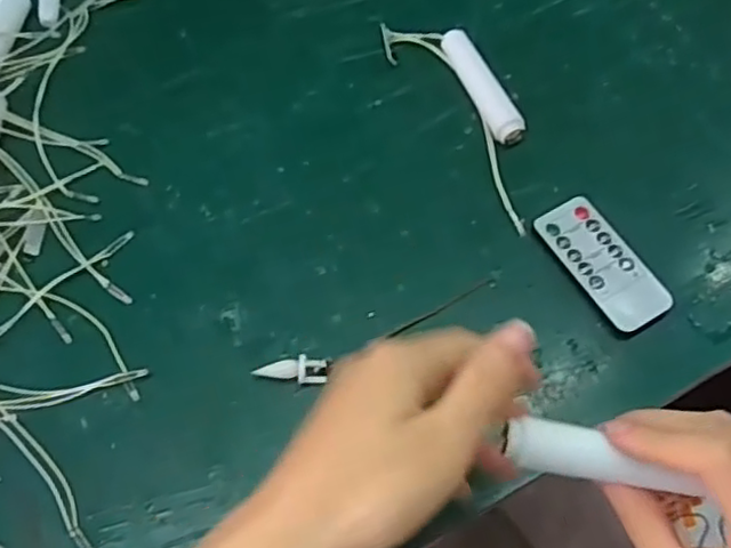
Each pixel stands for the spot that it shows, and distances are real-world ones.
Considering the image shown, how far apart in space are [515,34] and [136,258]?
29.7 centimetres

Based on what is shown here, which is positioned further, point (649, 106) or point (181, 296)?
point (649, 106)

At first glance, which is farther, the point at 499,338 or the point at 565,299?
the point at 565,299

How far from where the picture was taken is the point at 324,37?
0.502 metres

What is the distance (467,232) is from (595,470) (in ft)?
0.608

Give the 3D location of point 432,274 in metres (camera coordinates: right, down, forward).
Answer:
(0.039, 0.000, 0.417)

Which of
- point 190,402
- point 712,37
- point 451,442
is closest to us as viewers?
point 451,442

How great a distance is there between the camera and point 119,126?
1.526ft

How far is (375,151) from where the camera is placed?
0.459 m

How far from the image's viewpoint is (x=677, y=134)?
459 millimetres

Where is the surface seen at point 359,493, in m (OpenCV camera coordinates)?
(-0.002, 0.073, 0.240)

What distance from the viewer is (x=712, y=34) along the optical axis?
505 millimetres

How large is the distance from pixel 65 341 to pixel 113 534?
10.9cm

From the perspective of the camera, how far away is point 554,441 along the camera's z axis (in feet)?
0.919

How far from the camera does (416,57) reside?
0.487 meters

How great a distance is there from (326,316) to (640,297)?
0.576ft

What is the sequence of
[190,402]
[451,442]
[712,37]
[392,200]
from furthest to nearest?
[712,37], [392,200], [190,402], [451,442]

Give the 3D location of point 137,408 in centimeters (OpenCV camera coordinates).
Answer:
(-11.9, 7.0, 37.6)

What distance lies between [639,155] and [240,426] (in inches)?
11.47

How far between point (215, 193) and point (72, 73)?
14.1cm

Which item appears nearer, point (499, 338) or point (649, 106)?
point (499, 338)

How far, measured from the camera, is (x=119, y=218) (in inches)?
16.98

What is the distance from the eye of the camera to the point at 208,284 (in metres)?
0.412
